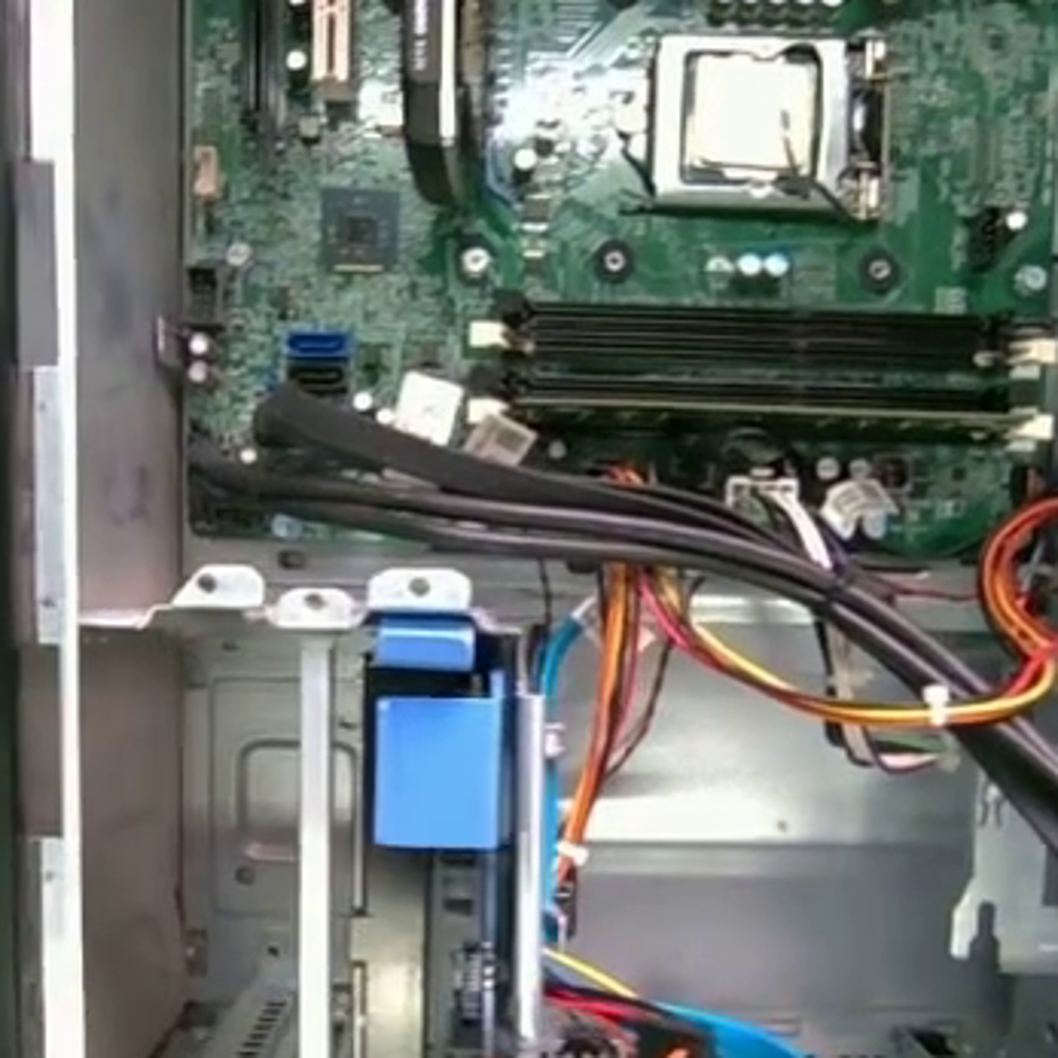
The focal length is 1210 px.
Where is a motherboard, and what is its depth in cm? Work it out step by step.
Pixel: (705, 227)
Endpoints: (189, 245), (1051, 262)
Apparent span = √((1051 - 189)² + (262 - 245)²) = 862 px
True span ≈ 24.3 cm
Depth = focal length · true span / apparent span = 1210 · 24.3 / 862 = 34.1 cm
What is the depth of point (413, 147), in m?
0.27
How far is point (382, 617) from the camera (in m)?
0.21
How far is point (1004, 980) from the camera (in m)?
0.37
